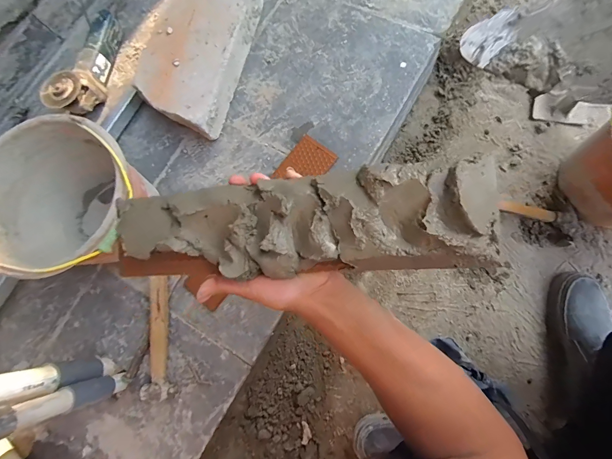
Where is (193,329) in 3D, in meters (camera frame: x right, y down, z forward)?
(-0.225, 0.198, 0.651)

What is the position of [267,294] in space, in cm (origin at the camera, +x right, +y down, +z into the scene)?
(-3.7, 6.3, 31.4)

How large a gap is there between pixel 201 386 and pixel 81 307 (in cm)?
32.8

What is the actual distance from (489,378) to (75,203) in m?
0.923

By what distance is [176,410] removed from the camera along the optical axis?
62.1cm

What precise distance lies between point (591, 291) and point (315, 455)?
0.621 m

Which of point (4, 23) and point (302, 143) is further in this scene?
point (4, 23)

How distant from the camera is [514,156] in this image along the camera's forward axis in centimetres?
69.1

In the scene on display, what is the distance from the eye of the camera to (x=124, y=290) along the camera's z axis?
2.254 feet

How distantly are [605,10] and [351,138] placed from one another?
447 millimetres

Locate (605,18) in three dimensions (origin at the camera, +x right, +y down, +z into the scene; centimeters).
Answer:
(25.2, -17.8, 25.6)

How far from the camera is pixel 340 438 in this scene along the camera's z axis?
2.083 ft

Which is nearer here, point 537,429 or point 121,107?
point 537,429

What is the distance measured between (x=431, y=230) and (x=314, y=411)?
56.9 centimetres

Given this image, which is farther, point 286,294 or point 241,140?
point 241,140

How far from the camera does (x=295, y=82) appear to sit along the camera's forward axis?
732 millimetres

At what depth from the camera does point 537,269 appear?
2.100 feet

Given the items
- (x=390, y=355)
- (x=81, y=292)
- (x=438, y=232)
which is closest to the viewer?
(x=438, y=232)

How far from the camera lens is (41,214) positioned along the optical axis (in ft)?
2.166

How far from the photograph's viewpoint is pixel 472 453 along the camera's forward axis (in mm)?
286

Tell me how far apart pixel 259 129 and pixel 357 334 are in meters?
0.547

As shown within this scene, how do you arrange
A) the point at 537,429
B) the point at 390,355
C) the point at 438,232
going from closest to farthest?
the point at 438,232 → the point at 390,355 → the point at 537,429

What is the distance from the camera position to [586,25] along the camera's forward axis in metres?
0.258
